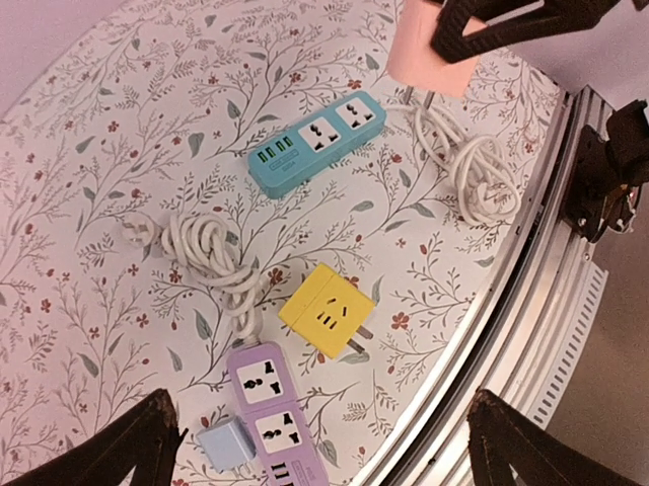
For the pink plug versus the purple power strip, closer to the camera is the pink plug.
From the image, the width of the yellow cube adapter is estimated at 58 mm.
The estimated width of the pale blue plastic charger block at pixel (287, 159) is 57 mm.
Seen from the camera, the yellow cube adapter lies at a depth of 274 mm.
